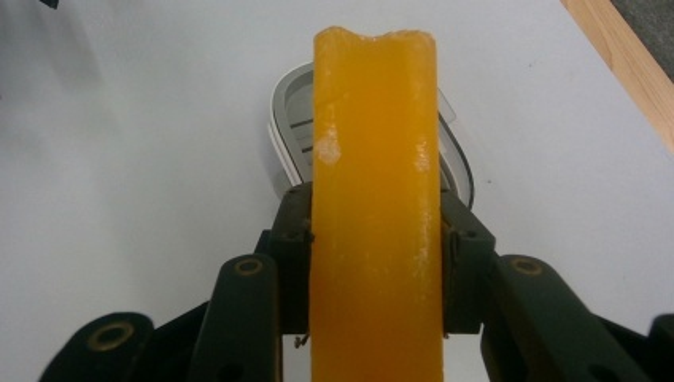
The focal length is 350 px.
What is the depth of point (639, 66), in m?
0.274
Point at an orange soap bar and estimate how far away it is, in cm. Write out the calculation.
Pixel: (375, 290)
Endpoints: (312, 204), (437, 204)
Apparent size = 437 - 312 = 125 px
Actual size: about 2.9 cm
Distance from the camera = focal length * actual size / apparent size = 350 * 2.9 / 125 = 8.1 cm
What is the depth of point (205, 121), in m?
0.242
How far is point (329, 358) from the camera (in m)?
0.077
